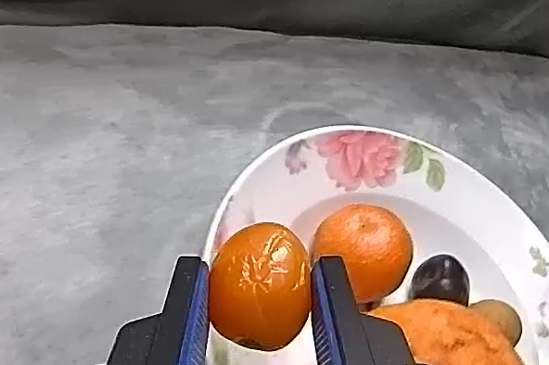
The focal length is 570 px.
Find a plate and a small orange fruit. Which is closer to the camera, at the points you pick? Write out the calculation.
Plate: at (454, 212), depth: about 25.0 cm
Small orange fruit: at (259, 274), depth: about 11.7 cm
Comparison: 11.7 < 25.0
Closer: small orange fruit
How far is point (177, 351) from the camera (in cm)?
8.8
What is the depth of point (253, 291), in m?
0.115
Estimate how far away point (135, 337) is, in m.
0.093
